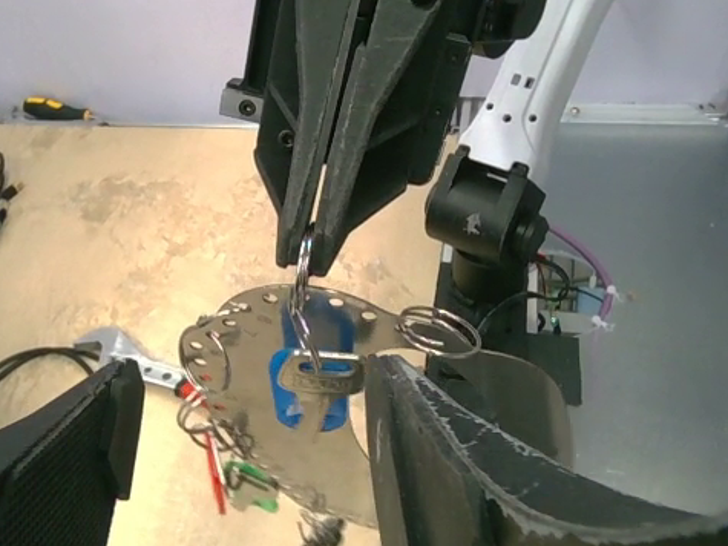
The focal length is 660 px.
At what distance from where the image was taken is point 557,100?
507 millimetres

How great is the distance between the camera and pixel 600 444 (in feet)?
1.708

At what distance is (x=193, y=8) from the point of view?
78.1 cm

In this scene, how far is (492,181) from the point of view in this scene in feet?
1.668

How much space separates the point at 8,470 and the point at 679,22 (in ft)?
2.561

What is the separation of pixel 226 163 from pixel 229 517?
44.0cm

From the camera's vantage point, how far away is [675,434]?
522 mm

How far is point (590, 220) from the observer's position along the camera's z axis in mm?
673

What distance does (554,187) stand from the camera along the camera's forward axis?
2.322ft

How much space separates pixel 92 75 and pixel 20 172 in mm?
173

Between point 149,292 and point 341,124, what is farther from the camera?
point 149,292

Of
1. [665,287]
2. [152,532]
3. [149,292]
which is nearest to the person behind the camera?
[152,532]

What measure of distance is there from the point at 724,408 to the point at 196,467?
0.412m

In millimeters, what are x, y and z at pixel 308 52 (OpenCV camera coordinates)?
(-14, -57, 169)

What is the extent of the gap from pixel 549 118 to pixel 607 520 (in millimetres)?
475

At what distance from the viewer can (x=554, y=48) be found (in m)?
0.492

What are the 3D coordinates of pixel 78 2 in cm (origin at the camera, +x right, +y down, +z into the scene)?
(-36.5, -34.7, 80.0)

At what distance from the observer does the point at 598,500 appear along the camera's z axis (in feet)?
0.256

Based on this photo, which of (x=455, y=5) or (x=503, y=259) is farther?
(x=503, y=259)

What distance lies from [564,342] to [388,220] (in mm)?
223

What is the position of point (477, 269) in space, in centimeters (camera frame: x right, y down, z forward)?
(9.4, -0.4, 57.6)

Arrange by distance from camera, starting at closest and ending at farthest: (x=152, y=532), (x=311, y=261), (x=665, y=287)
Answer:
(x=311, y=261) < (x=152, y=532) < (x=665, y=287)

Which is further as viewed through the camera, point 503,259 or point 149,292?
point 149,292
